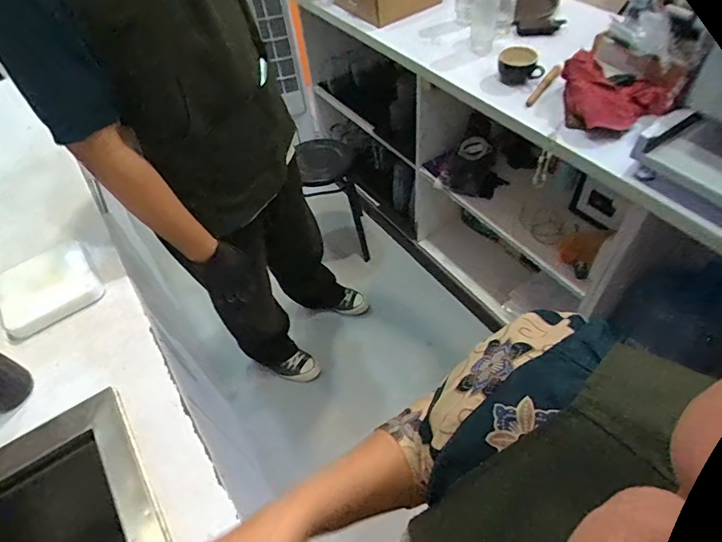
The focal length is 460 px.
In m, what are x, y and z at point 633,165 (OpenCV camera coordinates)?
(0.526, -0.202, 0.882)

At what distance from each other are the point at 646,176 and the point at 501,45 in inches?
22.86

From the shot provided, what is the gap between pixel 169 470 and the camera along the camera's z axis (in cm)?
62.5

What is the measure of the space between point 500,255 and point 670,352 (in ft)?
2.632

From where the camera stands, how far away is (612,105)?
3.229 feet

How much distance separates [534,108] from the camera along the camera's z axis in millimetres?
1050

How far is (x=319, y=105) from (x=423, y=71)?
1.040 m

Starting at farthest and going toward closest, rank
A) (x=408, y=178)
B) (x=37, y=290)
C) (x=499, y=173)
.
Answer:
1. (x=408, y=178)
2. (x=499, y=173)
3. (x=37, y=290)

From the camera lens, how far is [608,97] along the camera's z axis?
0.988m

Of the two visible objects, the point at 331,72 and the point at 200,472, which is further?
the point at 331,72

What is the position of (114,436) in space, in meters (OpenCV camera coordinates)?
(-0.353, 0.236, 0.655)

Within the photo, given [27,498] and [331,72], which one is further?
[331,72]

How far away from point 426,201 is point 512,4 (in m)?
0.678

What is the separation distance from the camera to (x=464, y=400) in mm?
275

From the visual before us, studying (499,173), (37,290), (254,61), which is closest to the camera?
(37,290)

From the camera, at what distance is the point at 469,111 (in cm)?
130.7

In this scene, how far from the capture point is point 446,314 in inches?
70.21

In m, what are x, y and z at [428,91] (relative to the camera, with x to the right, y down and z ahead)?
(0.193, -0.513, 1.309)

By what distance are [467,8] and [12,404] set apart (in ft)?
4.457

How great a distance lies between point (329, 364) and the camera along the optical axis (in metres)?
1.695

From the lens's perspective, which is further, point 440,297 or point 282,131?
point 440,297

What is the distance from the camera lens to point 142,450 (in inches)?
25.30

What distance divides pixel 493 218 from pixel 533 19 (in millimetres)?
578
